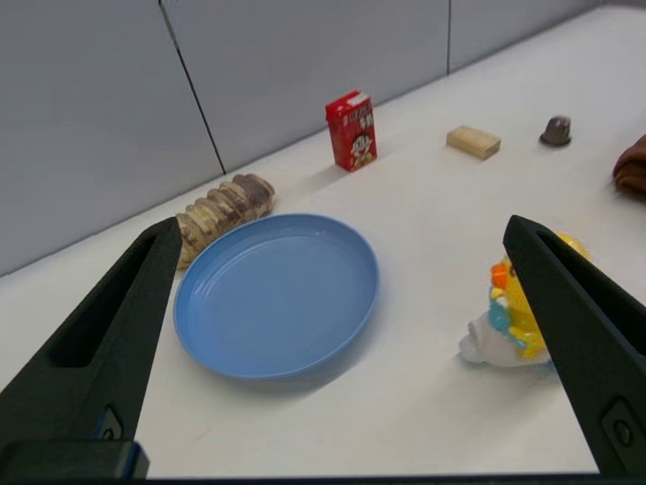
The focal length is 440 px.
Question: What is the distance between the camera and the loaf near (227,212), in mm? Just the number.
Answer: 492

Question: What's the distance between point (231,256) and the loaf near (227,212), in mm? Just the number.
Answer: 55

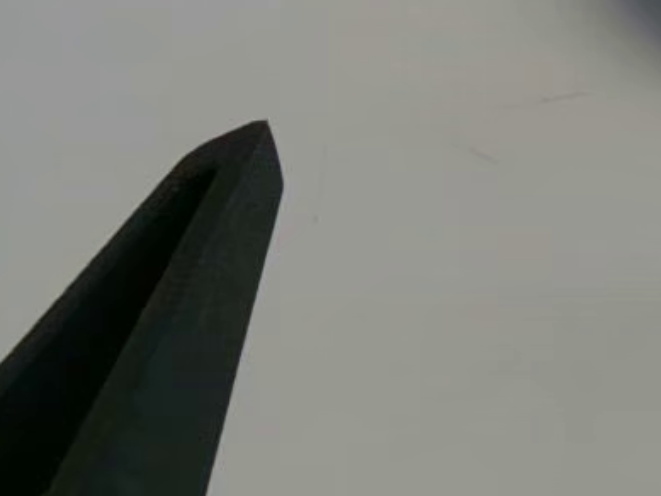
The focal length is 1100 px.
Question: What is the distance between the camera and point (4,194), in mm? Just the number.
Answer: 344

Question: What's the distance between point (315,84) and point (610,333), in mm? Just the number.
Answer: 143

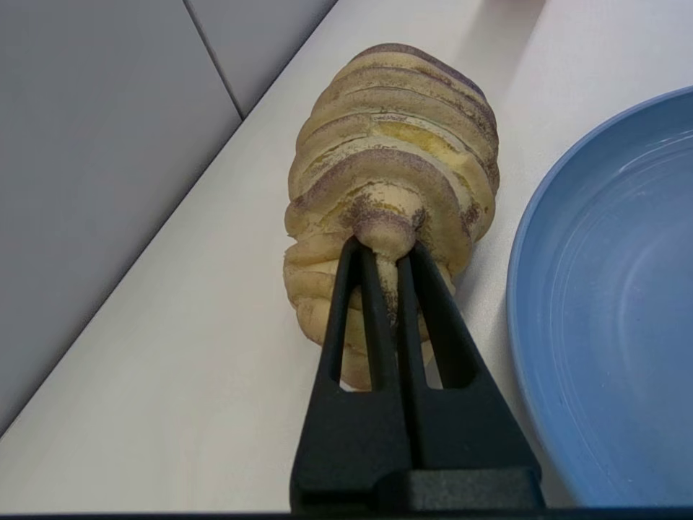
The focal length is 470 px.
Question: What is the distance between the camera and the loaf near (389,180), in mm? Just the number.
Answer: 121

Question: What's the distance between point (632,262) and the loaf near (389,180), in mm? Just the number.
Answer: 109

